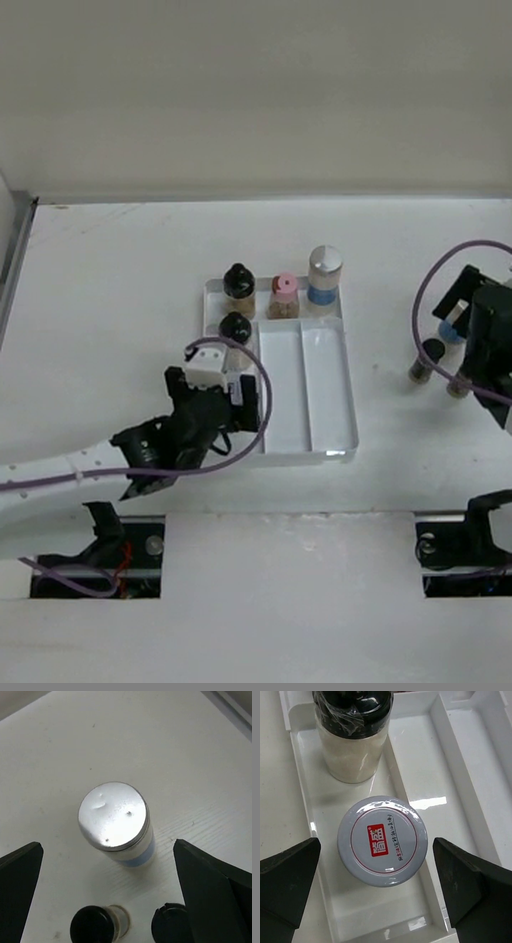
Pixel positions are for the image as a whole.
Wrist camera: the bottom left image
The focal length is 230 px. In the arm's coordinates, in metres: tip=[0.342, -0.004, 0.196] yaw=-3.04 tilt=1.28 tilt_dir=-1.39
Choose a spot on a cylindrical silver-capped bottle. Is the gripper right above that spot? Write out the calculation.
Cylindrical silver-capped bottle: pixel (115, 820)
Spot straight below the gripper: (144, 880)
Gap right in the picture: about 0.000 m
Gap up in the picture: about 0.027 m
Picture right, in the arm's axes = (cos(yaw), sin(yaw)) = (cos(-3.04), sin(-3.04)) = (-0.995, -0.101)
Picture up, in the arm's axes = (-sin(yaw), cos(yaw)) = (0.101, -0.995)
Move = gap right * picture right + gap up * picture up = 0.000 * (-0.995, -0.101) + 0.027 * (0.101, -0.995) = (0.003, -0.027) m
New position = tip + move = (0.342, -0.004) + (0.003, -0.027) = (0.345, -0.031) m
Distance to move = sqrt(0.003^2 + (-0.027)^2) = 0.027 m
Lined up (within 0.02 m)? 0.027 >= 0.02, so no
